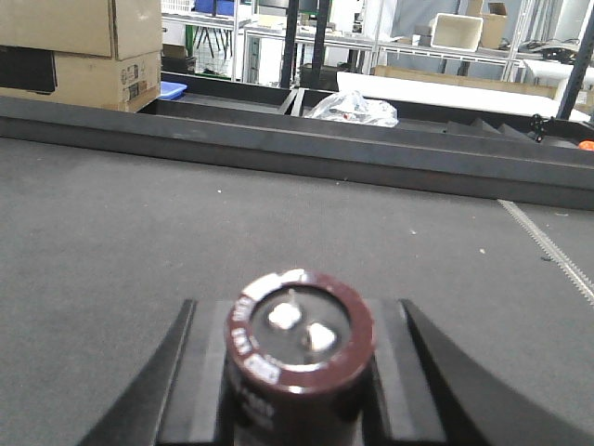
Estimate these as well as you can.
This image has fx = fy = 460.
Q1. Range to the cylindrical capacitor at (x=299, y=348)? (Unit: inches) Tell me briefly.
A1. Depth: 3.5 inches.

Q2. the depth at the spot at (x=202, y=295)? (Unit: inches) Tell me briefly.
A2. Depth: 18.9 inches.

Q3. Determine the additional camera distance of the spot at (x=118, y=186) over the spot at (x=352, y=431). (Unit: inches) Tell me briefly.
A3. The spot at (x=118, y=186) sits 23.6 inches further back.

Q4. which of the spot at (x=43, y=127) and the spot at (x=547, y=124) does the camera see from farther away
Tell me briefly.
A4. the spot at (x=547, y=124)

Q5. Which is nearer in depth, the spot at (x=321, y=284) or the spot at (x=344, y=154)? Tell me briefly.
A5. It looks like the spot at (x=321, y=284) is nearer.

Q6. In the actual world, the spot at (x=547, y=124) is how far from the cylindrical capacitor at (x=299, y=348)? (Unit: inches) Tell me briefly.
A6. Roughly 71.8 inches.

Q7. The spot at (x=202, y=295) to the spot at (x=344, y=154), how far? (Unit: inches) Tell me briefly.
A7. Close to 16.1 inches.

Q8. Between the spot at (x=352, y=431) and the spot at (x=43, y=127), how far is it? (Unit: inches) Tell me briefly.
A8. Close to 34.2 inches.

